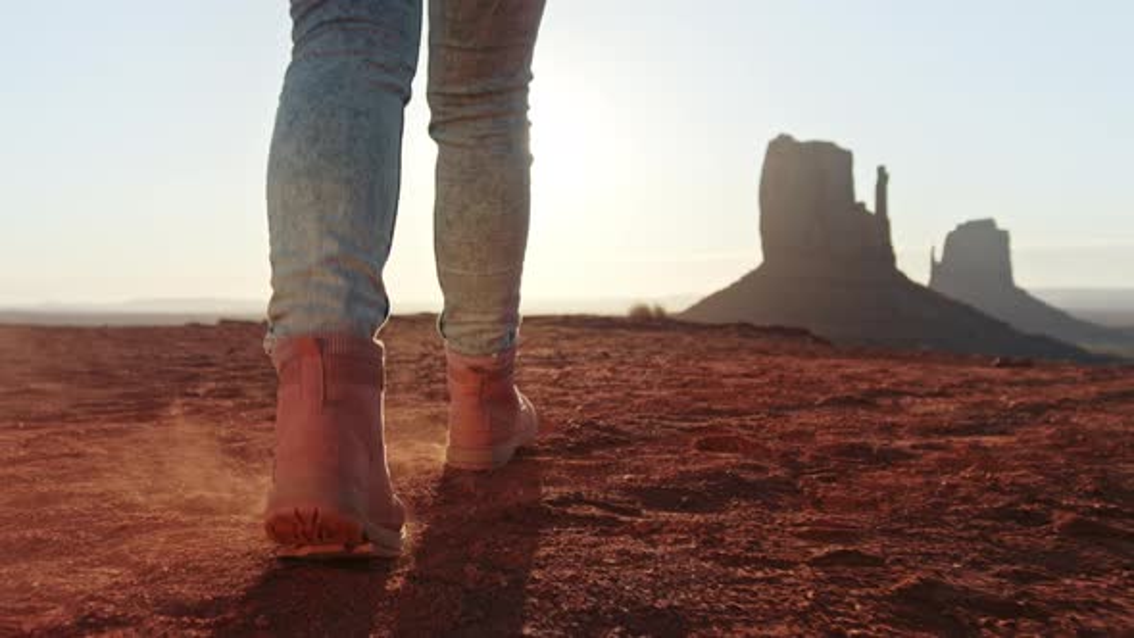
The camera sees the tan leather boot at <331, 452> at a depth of 972 mm.
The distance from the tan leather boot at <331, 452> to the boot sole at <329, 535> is 60 mm.
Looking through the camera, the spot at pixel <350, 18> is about 1032 mm away.
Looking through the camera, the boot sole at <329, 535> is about 962 mm away.
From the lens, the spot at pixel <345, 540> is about 969 mm away.
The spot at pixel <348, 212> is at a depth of 998 mm.
